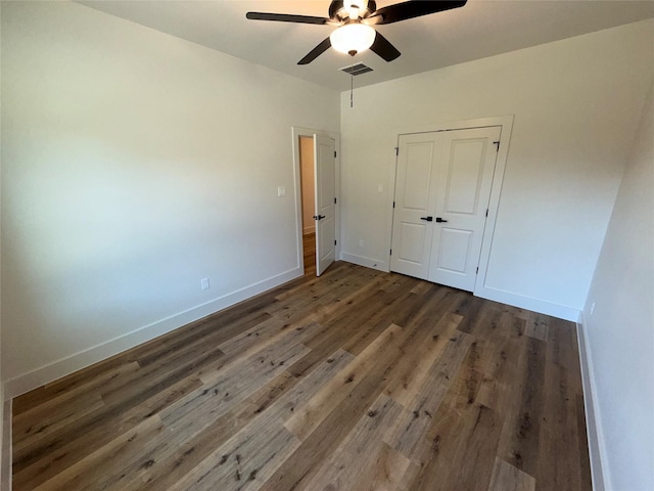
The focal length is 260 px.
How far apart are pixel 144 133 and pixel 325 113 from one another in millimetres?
2391

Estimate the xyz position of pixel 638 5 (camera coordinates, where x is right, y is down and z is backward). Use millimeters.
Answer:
(2203, -1697, -1876)

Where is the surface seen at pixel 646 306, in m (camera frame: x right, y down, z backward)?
(1.57, 0.30, -1.30)

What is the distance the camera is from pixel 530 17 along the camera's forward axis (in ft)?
6.68

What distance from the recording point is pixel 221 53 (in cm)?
260

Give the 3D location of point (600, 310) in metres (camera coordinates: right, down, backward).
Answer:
(2.18, 0.52, -2.11)

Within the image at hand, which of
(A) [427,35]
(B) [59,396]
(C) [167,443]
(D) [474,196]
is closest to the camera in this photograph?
(C) [167,443]

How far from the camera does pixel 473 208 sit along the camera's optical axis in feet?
10.5

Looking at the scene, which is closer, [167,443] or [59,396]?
[167,443]

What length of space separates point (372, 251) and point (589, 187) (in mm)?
2557

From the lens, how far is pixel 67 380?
2.06 m

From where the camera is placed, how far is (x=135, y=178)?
2.22 m

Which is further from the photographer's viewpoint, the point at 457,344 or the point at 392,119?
the point at 392,119

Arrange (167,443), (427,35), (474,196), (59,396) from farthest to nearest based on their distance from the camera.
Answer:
(474,196)
(427,35)
(59,396)
(167,443)

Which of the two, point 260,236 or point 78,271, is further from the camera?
point 260,236

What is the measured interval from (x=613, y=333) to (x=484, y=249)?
5.22ft

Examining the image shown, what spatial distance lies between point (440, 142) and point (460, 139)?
0.22m

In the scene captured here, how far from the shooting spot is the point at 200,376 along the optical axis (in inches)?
82.0

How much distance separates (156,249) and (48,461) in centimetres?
152

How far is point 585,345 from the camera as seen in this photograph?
2281 millimetres

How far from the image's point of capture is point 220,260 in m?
2.95

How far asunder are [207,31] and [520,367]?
3783mm

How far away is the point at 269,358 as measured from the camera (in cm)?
227
